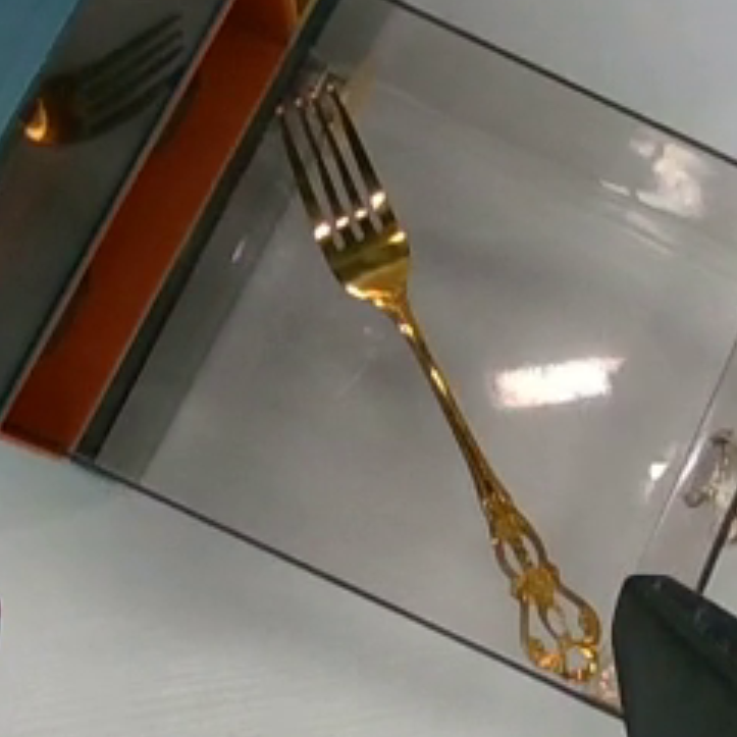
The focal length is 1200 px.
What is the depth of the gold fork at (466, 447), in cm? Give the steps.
True span ≈ 20.8 cm
Edges: (296, 99), (586, 692)
Apparent span = √((586 − 296)² + (692 − 99)²) = 660 px
Distance from the camera = focal length × true span / apparent span = 1200 × 20.8 / 660 = 37.8 cm
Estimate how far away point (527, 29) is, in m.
0.486
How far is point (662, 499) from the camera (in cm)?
45.9
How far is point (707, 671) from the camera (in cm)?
11.3
